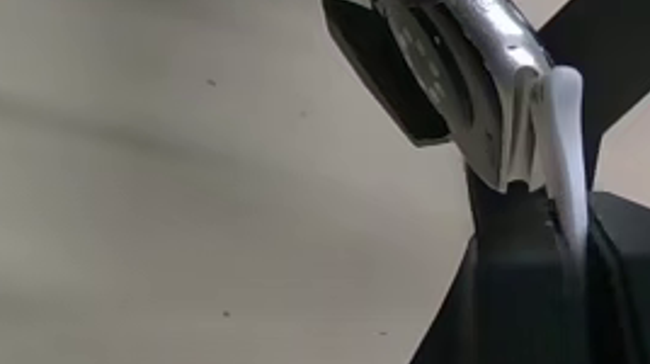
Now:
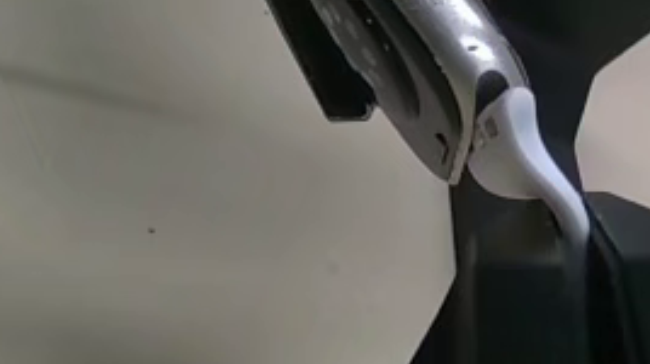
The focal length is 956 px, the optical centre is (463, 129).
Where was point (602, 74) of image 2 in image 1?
[610, 133]
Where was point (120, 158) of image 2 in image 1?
[201, 246]
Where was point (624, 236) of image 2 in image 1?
on the gripper
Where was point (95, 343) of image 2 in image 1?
out of view
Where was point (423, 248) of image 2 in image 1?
hidden
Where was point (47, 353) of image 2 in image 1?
out of view
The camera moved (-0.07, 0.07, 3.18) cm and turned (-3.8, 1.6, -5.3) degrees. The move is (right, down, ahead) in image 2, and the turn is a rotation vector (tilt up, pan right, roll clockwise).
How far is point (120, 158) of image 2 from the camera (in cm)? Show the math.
In image 1: (201, 246)
Lens distortion: small
Corrected for the turn = (201, 246) rotated by (3.8, -1.6, 5.3) degrees = (167, 157)
Shift in x = 167 - 120 = 47 px
Pixels from centre = 167 - 463 = -296 px
Depth = (focal length · move right - pixels from centre · move ahead) / shift = (956 · (-0.07) - (-296) · 3.18) / 47 = (-66.92 - (-941.28)) / 47 = 874.36 / 47 = 18.6 cm
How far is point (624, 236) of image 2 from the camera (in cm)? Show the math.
In image 1: it moves with the camera, so can't triangulate
Estimated depth ≈ 7.9 cm
